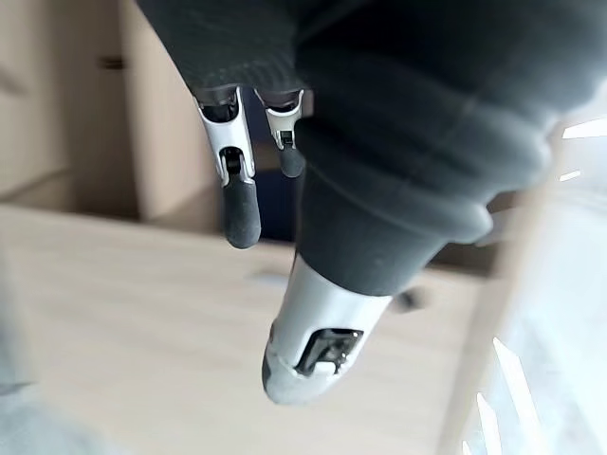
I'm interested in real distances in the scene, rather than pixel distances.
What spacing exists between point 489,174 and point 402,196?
0.013 m

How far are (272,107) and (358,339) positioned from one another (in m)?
0.108

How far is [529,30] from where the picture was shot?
1.41 inches

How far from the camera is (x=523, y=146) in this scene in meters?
0.044

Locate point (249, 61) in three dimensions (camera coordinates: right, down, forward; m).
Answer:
(-0.015, -0.045, 0.073)

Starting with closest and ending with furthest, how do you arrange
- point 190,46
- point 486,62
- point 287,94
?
point 486,62 → point 190,46 → point 287,94

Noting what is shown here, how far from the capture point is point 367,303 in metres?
0.064

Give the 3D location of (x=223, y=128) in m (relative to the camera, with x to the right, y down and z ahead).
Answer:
(-0.038, -0.051, 0.131)

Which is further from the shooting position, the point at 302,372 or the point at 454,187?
the point at 302,372

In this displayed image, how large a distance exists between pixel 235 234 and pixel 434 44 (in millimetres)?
132

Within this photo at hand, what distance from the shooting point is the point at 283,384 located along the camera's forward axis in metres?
0.083

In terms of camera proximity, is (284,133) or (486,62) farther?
(284,133)

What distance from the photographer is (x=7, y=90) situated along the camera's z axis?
514mm

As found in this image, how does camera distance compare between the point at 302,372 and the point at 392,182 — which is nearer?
the point at 392,182

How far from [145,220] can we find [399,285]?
1.349 ft

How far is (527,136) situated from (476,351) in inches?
10.59

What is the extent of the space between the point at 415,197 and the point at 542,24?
2.5 cm

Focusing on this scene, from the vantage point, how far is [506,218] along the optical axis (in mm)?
227

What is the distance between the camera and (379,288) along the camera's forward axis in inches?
2.43

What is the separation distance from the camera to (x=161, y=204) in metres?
0.411

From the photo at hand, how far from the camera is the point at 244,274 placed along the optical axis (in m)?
0.334

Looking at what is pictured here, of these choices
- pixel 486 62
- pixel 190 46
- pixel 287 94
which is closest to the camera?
pixel 486 62

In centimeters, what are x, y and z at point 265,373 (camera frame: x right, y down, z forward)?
(-1.4, 3.8, 8.8)
